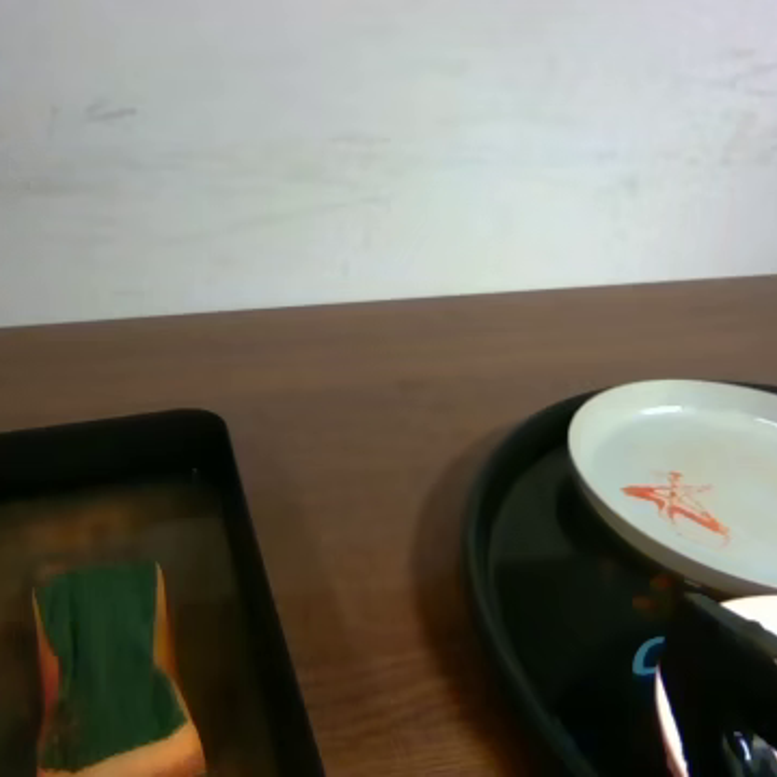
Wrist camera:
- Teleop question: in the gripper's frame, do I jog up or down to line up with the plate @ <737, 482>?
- Down.
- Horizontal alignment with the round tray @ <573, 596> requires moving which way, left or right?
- Right.
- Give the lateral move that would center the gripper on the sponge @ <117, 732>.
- Left 6.9 cm.
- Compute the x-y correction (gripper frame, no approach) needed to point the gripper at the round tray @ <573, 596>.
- Right 11.7 cm / down 15.9 cm.
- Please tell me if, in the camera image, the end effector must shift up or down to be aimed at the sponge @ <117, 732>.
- Down.
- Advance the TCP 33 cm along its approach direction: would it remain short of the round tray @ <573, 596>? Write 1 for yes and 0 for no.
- 0
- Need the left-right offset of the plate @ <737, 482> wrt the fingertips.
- Right 23.5 cm.
